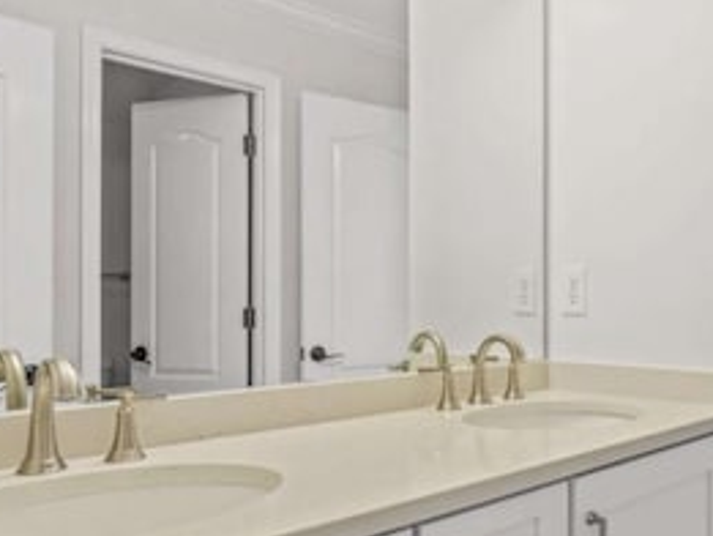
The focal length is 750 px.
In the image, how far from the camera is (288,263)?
1561 millimetres

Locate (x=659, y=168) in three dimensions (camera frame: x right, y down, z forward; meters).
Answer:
(0.70, -0.23, 1.63)

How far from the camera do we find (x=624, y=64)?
5.63 feet

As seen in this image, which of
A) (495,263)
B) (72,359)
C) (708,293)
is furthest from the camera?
(495,263)

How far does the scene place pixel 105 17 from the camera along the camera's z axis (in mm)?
1334

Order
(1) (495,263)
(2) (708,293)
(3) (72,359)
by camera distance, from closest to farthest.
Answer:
(3) (72,359) → (2) (708,293) → (1) (495,263)

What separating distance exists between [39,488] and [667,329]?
1.21m

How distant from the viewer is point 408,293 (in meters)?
1.75

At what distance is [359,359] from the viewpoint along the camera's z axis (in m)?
1.65

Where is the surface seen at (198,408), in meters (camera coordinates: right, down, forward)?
(-0.25, 0.24, 1.40)

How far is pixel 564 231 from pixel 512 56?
0.46 meters

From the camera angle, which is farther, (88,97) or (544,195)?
(544,195)

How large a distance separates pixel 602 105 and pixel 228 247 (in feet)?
3.06

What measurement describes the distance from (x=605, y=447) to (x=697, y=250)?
615mm

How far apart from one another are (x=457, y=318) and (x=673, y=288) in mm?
525

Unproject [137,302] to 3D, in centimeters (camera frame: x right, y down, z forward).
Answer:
(-33, 6, 135)

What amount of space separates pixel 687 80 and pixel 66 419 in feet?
4.44

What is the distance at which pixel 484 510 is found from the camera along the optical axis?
3.32 feet

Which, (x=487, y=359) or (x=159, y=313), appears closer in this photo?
(x=159, y=313)

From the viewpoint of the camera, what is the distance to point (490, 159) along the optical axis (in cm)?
186

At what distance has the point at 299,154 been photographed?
61.8 inches

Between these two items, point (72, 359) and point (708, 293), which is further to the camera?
point (708, 293)

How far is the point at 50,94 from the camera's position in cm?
129
